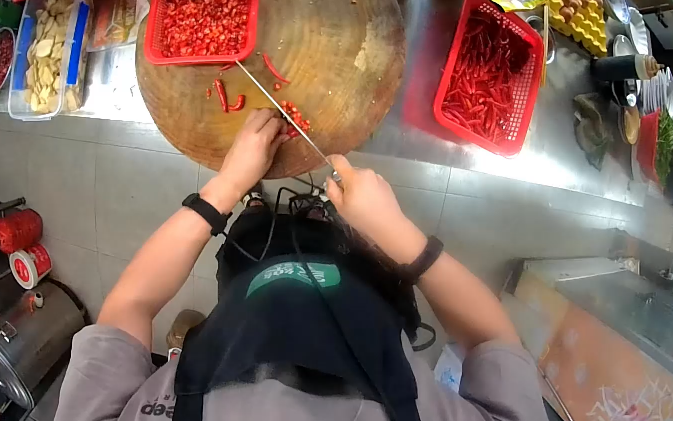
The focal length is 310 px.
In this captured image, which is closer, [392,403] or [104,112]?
[392,403]

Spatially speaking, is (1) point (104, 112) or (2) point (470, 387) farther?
(1) point (104, 112)

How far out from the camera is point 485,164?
24.83 inches

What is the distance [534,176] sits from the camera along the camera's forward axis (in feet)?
2.22

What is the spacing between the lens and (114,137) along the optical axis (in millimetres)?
1184

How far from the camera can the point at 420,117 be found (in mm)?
647

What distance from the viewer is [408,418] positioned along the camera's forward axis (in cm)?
19.8

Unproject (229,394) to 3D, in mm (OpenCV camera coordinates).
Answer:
(-77, 141, 193)

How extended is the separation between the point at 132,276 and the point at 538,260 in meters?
2.15

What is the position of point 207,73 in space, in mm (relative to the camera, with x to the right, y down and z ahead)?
(-210, -219, 432)

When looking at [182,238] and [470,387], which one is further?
[182,238]

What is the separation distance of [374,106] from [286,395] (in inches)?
17.06

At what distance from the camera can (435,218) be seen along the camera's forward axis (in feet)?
5.25

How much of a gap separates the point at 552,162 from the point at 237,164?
0.79 m

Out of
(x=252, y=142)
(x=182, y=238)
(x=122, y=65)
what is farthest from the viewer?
(x=122, y=65)

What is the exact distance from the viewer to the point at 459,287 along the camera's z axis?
359 millimetres

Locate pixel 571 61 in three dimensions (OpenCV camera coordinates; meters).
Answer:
(0.705, -0.408, 0.627)

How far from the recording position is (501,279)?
1802 millimetres

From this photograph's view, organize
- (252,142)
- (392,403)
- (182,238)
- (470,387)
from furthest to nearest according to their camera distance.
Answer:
(252,142) > (182,238) > (470,387) > (392,403)

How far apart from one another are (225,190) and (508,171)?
621mm

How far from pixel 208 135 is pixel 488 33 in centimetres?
58.1

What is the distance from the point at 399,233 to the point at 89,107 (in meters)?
0.66

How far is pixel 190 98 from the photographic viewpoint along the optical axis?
435 mm
